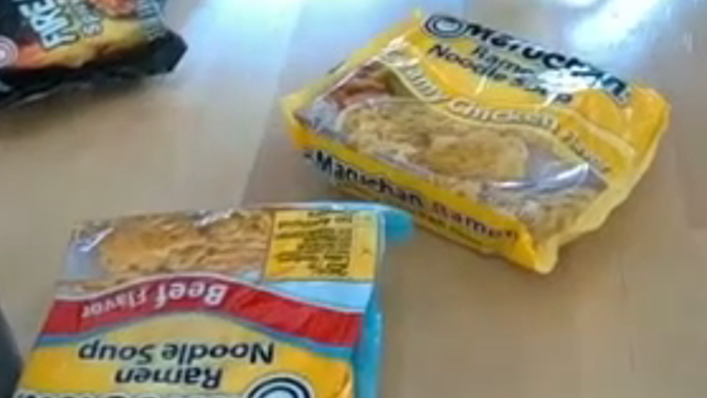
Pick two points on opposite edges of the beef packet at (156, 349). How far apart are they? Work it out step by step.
Real size ≈ 12.3 cm
Edges: (28, 352), (380, 344)
Size in the image = √((380 − 28)² + (352 − 344)²) = 352 px
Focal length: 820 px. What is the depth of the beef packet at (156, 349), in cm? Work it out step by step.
Depth = focal length × real size / size in the image = 820 × 12.3 / 352 = 28.7 cm
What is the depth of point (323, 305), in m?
0.276
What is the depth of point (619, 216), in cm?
33.4
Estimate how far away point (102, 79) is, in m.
0.441
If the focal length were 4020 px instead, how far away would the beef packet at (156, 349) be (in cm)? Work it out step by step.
Depth = focal length × real size / size in the image = 4020 × 12.3 / 352 = 140.5 cm
